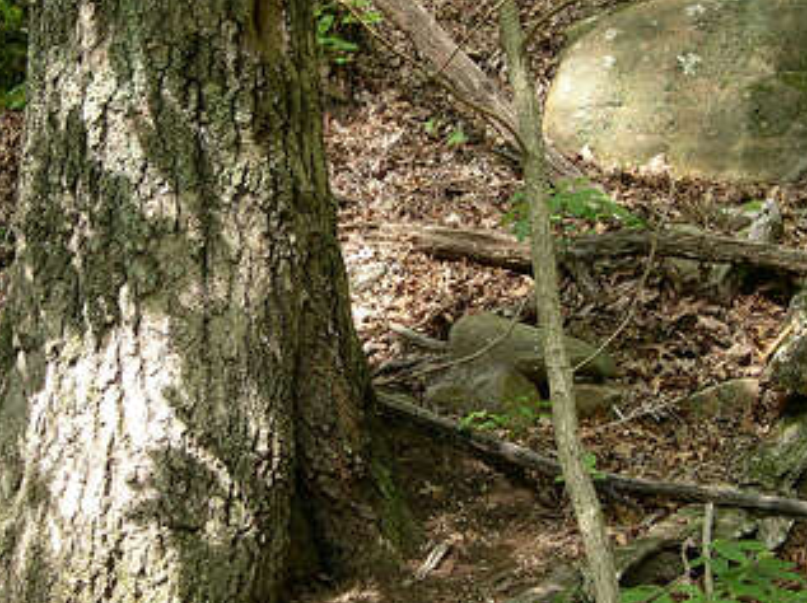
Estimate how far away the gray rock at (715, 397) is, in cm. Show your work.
Edges: (680, 406), (760, 395)
Real span ≈ 32.9 cm
Span in the image = √((760 - 680)² + (406 - 395)²) = 81 px
Focal length ≈ 1030 px
Depth = focal length × real span / span in the image = 1030 × 32.9 / 81 = 418.4 cm
